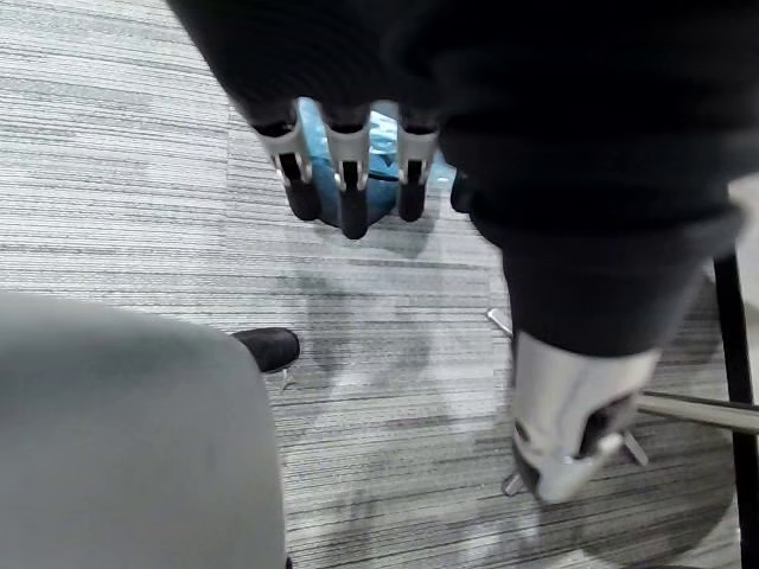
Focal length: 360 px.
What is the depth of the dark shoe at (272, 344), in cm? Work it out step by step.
Real size: about 7.2 cm
Edges: (259, 328), (288, 365)
Apparent size = sqrt((288 - 259)^2 + (365 - 328)^2) = 47 px
Depth = focal length * real size / apparent size = 360 * 7.2 / 47 = 55.1 cm
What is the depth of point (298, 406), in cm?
56.5
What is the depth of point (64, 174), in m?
0.51
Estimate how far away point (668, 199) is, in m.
0.04
